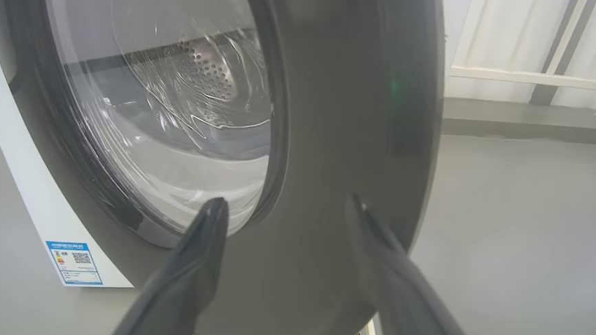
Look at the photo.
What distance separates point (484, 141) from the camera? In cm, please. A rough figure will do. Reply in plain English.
Along the camera's viewing axis, point (484, 141) is 125cm out.
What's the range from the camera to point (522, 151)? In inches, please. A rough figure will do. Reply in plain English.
The range from the camera to point (522, 151) is 47in.
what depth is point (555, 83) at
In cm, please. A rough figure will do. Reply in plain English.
Relative to the camera, point (555, 83) sits at a depth of 128cm.
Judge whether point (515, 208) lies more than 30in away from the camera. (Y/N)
Y
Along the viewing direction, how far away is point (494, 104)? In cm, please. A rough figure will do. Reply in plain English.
The z-distance from the camera to point (494, 104) is 140cm.
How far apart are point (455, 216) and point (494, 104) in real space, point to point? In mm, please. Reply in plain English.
The Euclidean distance from point (455, 216) to point (494, 104) measures 791mm.
